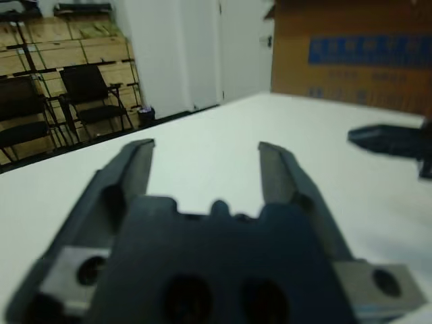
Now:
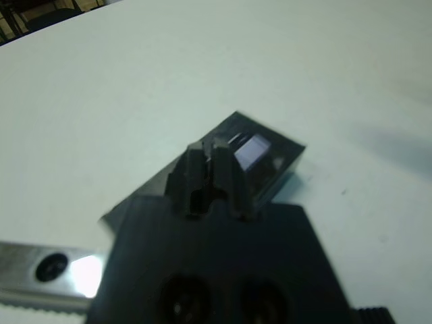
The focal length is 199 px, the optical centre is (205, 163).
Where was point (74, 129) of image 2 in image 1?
hidden
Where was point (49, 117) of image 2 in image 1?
hidden
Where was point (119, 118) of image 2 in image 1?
hidden
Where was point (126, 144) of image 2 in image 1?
hidden
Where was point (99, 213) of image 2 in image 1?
hidden
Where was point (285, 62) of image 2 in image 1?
hidden
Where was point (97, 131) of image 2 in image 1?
hidden
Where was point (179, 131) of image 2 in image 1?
hidden
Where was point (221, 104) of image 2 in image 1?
hidden
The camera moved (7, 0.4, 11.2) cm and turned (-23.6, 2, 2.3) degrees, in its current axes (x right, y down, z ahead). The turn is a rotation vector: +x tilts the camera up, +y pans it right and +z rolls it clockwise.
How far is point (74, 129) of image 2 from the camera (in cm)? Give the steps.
Match in image 1: hidden, so can't triangulate
Estimated depth ≈ 18.2 cm
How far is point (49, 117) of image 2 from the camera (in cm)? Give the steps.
Match in image 1: hidden, so can't triangulate
Estimated depth ≈ 19.3 cm
